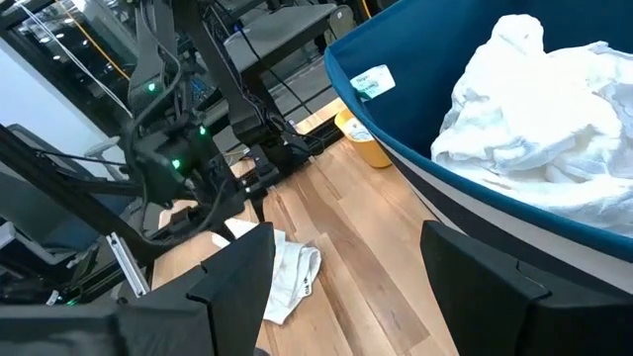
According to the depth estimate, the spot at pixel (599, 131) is twenty-four centimetres from the camera.
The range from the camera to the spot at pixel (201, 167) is forty-two centimetres.
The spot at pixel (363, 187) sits fifty-eight centimetres from the camera.
